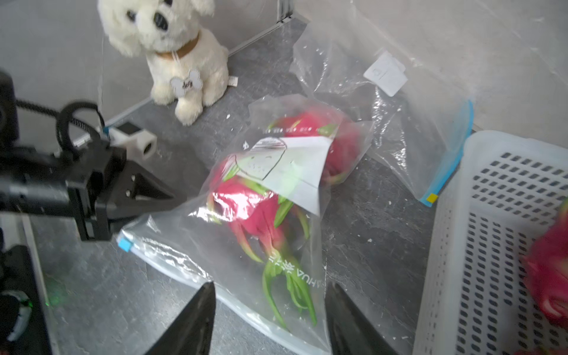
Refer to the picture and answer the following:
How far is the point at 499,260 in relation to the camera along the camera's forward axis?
27.2cm

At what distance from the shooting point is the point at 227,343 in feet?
0.84

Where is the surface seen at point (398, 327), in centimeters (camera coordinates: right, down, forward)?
(15.8, 17.7, 25.2)

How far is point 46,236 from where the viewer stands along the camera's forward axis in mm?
323

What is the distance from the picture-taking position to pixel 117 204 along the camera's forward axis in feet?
0.68

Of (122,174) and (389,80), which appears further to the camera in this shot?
(389,80)

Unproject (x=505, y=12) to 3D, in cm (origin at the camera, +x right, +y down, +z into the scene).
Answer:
(33.1, -22.0, 28.4)

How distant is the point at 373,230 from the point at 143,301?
346 millimetres

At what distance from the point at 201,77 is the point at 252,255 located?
317mm

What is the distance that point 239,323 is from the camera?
0.863 ft

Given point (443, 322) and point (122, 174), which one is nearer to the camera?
point (443, 322)

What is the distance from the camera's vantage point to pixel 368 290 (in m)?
0.27

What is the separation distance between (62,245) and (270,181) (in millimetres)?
366

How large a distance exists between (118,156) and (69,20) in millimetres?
307

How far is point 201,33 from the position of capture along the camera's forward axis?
355 mm

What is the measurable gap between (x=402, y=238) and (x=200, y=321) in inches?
12.38

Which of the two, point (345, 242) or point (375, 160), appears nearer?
point (345, 242)

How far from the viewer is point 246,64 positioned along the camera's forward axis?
469 millimetres

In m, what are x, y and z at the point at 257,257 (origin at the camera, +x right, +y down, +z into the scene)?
(-0.018, 0.081, 0.217)

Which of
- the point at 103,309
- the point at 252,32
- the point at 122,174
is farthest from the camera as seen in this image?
the point at 252,32

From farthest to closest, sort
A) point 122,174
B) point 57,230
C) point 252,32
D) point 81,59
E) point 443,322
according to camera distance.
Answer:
point 252,32
point 81,59
point 57,230
point 122,174
point 443,322

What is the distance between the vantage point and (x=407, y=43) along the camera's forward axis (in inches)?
15.65

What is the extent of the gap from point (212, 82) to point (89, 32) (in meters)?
0.23
